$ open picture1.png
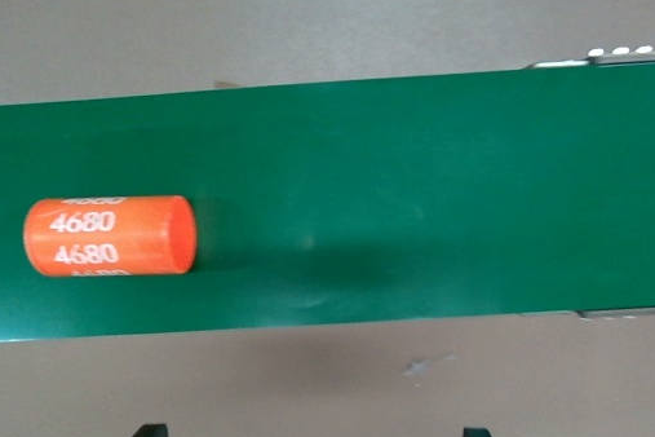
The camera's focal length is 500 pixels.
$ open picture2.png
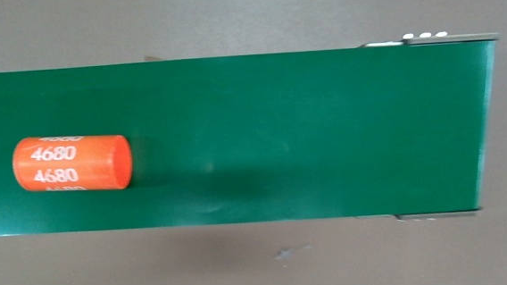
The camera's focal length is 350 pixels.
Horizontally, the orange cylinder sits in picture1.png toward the left.
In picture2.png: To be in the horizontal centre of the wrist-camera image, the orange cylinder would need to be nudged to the right.
